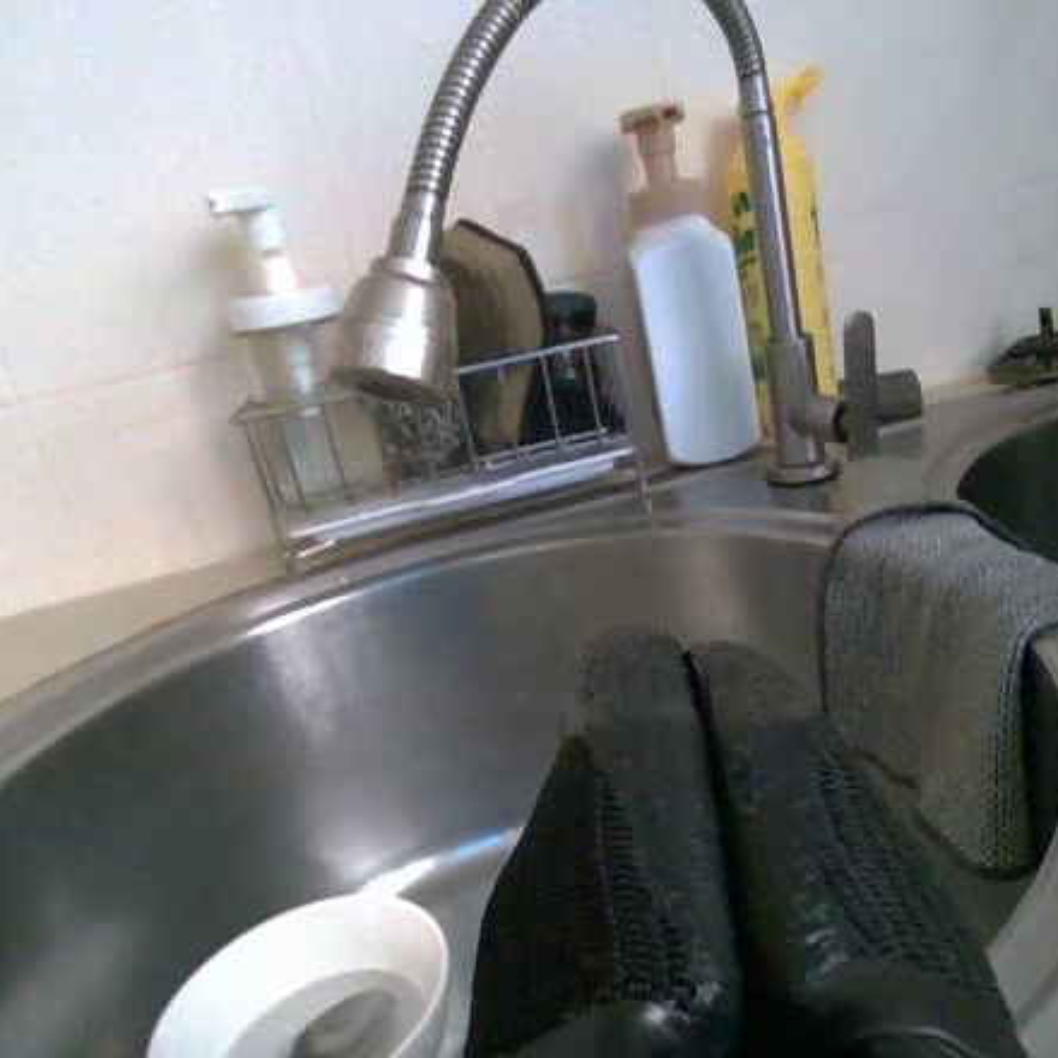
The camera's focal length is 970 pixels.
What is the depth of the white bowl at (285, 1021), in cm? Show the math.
Actual size ≈ 10.7 cm
Opposite edges: (157, 1021), (446, 1021)
Size in pixels = 446 - 157 = 289 px
Distance from the camera = focal length * actual size / size in pixels = 970 * 10.7 / 289 = 35.9 cm
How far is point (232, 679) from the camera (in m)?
0.43
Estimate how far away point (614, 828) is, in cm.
6.3
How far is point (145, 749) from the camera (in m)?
0.39
